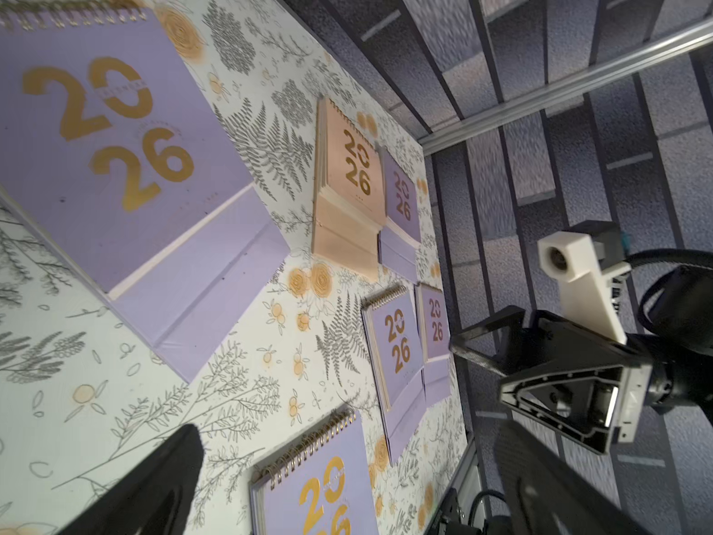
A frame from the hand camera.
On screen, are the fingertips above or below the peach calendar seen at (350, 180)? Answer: below
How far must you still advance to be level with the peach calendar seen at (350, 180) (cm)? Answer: 37.0 cm
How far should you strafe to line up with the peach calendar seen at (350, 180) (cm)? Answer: 0.8 cm to the right
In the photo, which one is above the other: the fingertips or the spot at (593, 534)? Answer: the fingertips
